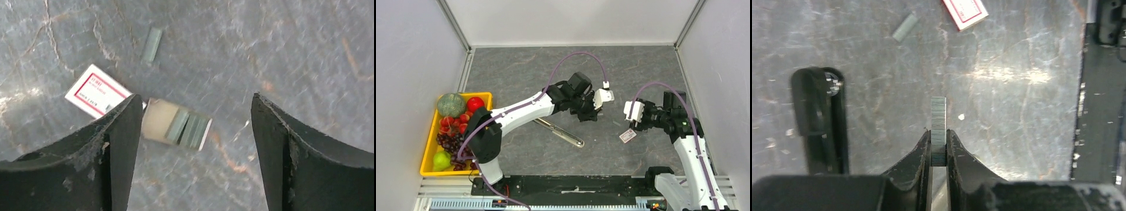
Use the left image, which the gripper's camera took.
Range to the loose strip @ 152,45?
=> 0.305 m.
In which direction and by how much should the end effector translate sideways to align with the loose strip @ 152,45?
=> 0.047 m left.
